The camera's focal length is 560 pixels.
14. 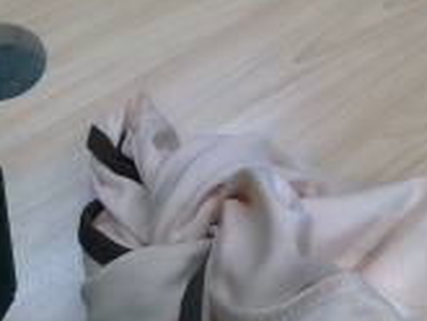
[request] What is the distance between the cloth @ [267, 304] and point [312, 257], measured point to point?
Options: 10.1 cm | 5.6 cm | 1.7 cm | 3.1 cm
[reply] 1.7 cm
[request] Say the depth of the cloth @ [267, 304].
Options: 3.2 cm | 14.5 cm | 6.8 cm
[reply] 14.5 cm
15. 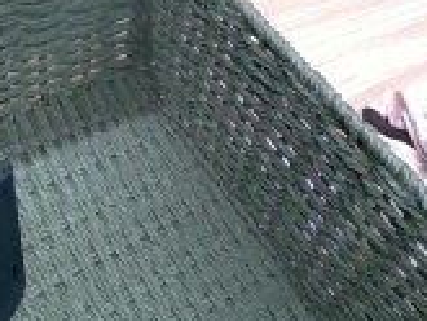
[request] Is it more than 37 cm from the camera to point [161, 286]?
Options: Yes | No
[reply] No
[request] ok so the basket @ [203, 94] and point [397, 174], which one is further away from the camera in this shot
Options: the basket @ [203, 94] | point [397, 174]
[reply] the basket @ [203, 94]
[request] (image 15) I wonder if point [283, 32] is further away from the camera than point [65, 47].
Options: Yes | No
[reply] Yes
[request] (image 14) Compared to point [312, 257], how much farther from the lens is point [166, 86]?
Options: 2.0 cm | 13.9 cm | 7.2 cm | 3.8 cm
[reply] 13.9 cm
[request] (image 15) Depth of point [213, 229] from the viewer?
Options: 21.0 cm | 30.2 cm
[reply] 30.2 cm
